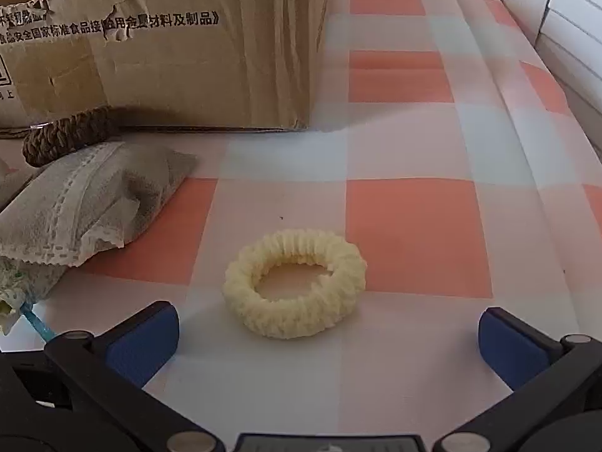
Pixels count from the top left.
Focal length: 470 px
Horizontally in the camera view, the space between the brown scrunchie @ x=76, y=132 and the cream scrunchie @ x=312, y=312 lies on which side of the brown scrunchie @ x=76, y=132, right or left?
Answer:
right
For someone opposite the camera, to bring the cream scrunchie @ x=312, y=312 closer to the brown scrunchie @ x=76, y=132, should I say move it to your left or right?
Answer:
right
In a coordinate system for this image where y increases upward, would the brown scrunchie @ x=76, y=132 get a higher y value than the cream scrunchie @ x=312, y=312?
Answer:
yes
